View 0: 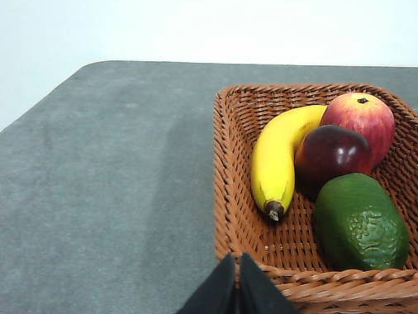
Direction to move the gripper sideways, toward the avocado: right.
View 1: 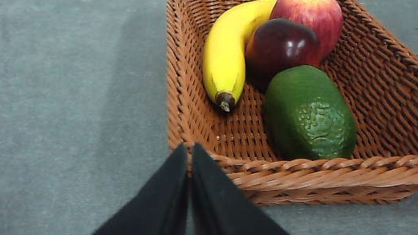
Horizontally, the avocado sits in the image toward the right.
